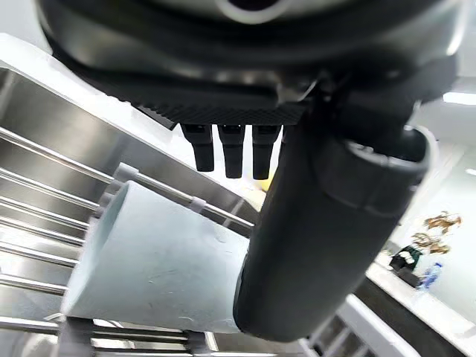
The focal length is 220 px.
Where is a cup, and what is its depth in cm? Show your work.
Location: (163, 275)
Edge pixels: (149, 325), (164, 197)
Size in pixels = sqrt((164 - 149)**2 + (325 - 197)**2) = 129 px
Real size ~ 6.8 cm
Distance = focal length * real size / size in pixels = 220 * 6.8 / 129 = 11.6 cm
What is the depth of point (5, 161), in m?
0.254
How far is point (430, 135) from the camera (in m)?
0.048
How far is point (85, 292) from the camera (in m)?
0.096
